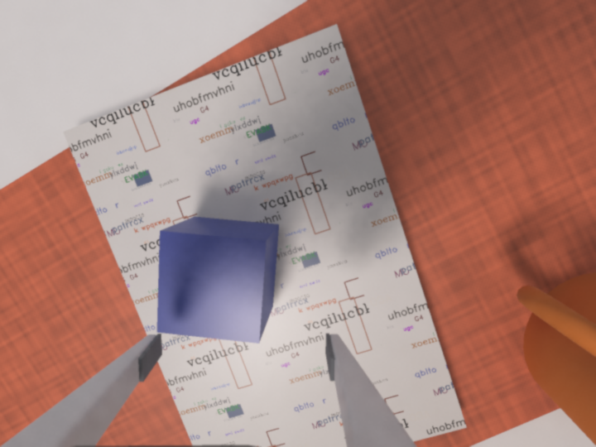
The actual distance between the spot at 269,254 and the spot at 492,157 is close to 13.0 centimeters.
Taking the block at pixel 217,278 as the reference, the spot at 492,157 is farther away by 4.0 centimeters.
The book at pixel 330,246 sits 21.9 centimeters from the camera.
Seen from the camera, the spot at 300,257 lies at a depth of 22.2 centimeters.
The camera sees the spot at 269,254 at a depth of 18.9 centimeters.
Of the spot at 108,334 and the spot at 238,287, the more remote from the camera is the spot at 108,334.
